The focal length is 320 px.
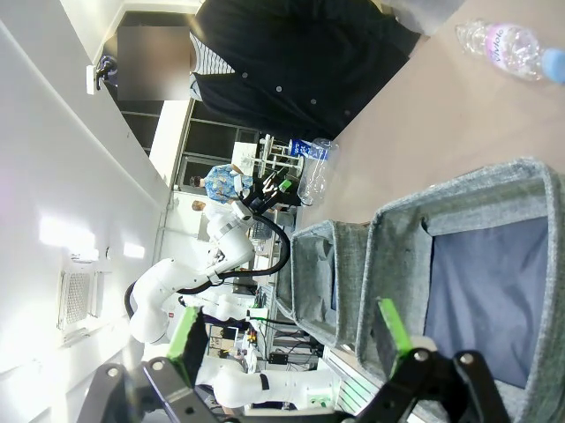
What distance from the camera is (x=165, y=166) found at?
17.753ft

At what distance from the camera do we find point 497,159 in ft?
0.994

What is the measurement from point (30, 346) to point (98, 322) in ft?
4.580

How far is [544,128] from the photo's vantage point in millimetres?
232

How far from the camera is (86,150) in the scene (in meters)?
2.600

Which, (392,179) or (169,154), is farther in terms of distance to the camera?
(169,154)

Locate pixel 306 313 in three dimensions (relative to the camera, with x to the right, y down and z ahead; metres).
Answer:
(0.059, 0.237, 0.756)

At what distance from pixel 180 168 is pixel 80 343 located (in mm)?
3716

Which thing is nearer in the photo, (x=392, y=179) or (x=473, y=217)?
(x=473, y=217)

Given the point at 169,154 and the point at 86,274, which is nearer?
the point at 86,274

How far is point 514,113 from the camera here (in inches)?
10.82

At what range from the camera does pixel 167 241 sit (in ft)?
17.733

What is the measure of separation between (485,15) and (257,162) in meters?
5.146

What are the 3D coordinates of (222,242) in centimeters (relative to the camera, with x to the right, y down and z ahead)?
(-18.9, 8.2, 99.4)

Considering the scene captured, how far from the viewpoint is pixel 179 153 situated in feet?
18.510

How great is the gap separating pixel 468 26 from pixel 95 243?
3615 millimetres

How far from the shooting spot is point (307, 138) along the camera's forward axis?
101.1 cm
